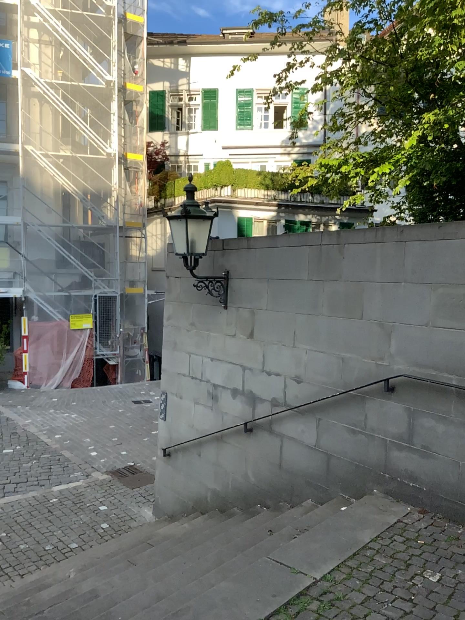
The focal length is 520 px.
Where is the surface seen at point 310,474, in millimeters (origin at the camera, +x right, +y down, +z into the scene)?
(672, 1467, 4445)

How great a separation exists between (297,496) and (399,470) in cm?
105

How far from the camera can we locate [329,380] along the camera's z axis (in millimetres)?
4383

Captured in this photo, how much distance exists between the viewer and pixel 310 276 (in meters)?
4.58

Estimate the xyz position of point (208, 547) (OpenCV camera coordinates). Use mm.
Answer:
(-159, 1668, 3549)

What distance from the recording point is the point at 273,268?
4.90 m

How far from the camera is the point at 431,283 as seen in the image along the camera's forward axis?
143 inches

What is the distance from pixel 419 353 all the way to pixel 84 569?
324 centimetres

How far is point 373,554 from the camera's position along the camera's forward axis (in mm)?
3105

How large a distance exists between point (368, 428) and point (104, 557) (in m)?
2.43

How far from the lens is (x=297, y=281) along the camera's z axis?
4688 mm

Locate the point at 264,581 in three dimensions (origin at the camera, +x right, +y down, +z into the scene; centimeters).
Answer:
(18, 153, 286)

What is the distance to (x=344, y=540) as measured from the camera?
3.30 m

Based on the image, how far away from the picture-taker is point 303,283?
4641mm

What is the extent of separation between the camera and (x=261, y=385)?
500cm

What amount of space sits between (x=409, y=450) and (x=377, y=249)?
1.51 metres
